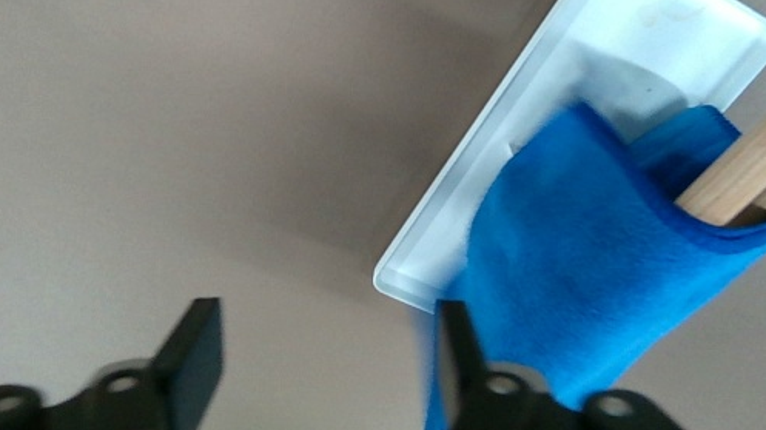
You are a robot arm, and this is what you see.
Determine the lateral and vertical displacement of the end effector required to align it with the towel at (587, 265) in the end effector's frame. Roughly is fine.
right: 9 cm; up: 1 cm
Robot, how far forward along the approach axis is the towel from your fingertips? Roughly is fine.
roughly 6 cm
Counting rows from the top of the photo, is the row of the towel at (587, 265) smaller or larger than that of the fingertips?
smaller
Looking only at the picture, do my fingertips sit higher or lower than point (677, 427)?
higher
